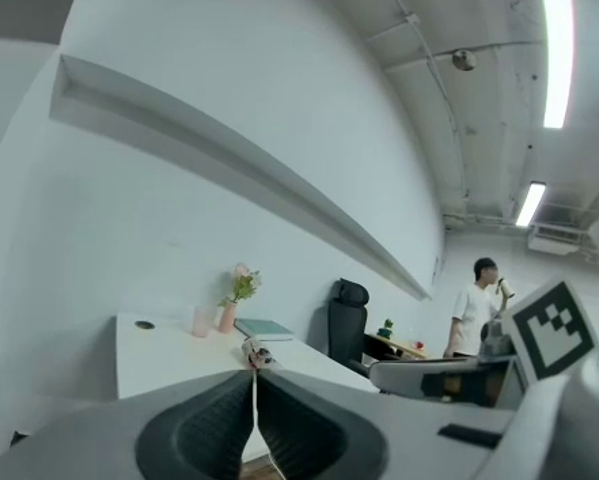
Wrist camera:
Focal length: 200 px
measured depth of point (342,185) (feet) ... 4.0
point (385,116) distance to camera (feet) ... 5.7
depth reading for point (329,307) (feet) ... 4.3
